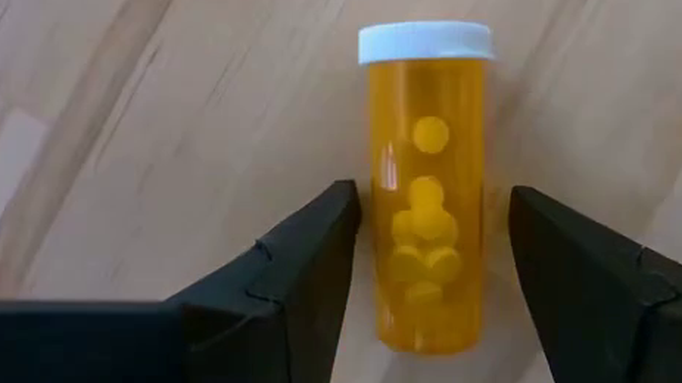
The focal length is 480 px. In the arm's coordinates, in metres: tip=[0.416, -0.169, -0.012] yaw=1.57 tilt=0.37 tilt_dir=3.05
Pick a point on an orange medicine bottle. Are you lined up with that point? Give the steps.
Orange medicine bottle: at (426, 196)
Where the gripper would land: (440, 209)
Offset right in the picture: about -0.005 m
Offset up in the picture: about 0.005 m
Picture right, in the arm's axes = (cos(yaw), sin(yaw)) = (cos(1.57), sin(1.57)) = (0.001, 1.000)
Picture up, in the arm's axes = (-sin(yaw), cos(yaw)) = (-1.000, 0.001)
Move = offset right * picture right + offset up * picture up = -0.005 * (0.001, 1.000) + 0.005 * (-1.000, 0.001) = (-0.005, -0.005) m
New position = tip + move = (0.416, -0.169) + (-0.005, -0.005) = (0.411, -0.174) m
Distance to move = sqrt((-0.005)^2 + (-0.005)^2) = 0.007 m
Lined up (within 0.02 m)? 0.007 < 0.02, so yes
